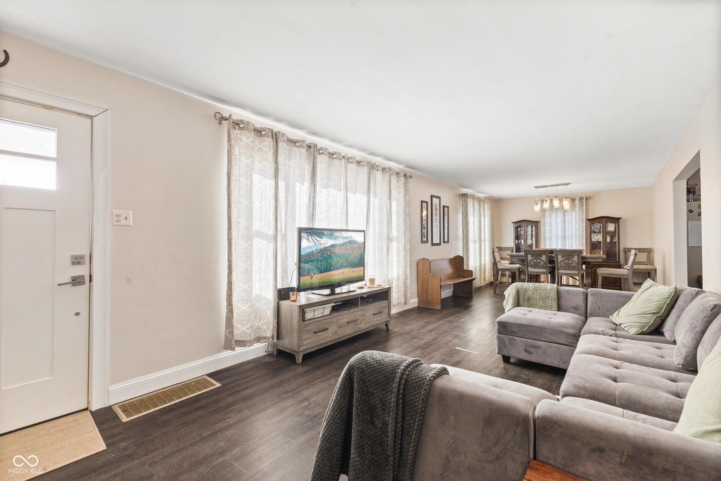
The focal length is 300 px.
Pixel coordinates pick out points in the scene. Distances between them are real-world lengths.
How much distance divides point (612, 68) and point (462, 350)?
9.29 ft

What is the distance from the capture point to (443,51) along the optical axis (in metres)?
2.05

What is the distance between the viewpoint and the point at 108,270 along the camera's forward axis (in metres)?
2.22

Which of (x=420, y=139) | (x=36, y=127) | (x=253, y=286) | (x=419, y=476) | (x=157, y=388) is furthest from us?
(x=420, y=139)

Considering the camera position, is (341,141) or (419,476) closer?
(419,476)

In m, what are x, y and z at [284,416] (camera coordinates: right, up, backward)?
(-0.53, -1.22, -2.08)

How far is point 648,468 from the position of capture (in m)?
0.75

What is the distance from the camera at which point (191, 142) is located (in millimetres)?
2686

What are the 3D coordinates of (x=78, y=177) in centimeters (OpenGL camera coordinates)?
(-202, 45, -214)

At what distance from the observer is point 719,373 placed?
106cm

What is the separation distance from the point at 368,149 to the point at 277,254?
2063 mm

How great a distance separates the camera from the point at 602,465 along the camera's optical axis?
79 cm

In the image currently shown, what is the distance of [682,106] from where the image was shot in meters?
2.88

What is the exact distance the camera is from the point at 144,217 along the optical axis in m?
2.40

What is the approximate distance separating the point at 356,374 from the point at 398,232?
13.2ft

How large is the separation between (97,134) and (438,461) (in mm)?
2933

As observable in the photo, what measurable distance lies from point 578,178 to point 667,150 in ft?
6.36

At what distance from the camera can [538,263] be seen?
244 inches

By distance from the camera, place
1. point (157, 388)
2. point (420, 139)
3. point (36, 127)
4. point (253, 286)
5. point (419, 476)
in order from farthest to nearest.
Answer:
point (420, 139), point (253, 286), point (157, 388), point (36, 127), point (419, 476)

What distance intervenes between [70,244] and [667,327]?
443 centimetres

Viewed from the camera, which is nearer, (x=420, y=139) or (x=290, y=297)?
(x=290, y=297)

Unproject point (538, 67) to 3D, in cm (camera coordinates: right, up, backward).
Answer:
(133, 129, -224)
